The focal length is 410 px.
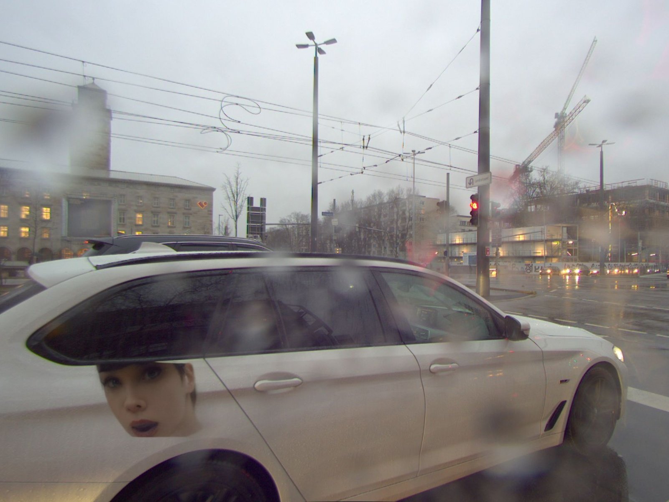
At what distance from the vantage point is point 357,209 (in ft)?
77.2

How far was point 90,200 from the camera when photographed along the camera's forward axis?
48.4m

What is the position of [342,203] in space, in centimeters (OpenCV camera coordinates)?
(45, -260, 2346)

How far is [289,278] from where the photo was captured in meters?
2.23

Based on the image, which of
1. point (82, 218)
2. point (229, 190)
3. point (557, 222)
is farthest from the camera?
point (557, 222)

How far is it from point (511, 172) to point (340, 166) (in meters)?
11.0

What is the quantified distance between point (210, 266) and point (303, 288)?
1.68 ft

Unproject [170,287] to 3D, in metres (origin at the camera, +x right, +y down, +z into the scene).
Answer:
(-0.77, 0.17, 1.97)

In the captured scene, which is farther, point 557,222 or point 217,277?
point 557,222

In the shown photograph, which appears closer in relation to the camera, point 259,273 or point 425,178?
point 259,273

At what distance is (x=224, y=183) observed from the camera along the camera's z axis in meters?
22.6

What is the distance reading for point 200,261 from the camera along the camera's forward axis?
2.01 metres

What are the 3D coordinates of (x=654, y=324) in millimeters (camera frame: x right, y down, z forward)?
(6462, 1427, 7945)

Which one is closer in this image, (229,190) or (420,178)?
(420,178)

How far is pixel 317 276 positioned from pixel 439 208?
44.7 feet

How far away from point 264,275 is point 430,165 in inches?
540

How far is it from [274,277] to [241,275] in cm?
18

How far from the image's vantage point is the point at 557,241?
7468 centimetres

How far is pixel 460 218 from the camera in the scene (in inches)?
586

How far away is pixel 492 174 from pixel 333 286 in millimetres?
13173

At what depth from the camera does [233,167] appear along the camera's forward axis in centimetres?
2239

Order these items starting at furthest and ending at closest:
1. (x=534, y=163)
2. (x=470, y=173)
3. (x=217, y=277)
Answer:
(x=470, y=173) → (x=534, y=163) → (x=217, y=277)

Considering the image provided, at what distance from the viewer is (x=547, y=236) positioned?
71.9 m
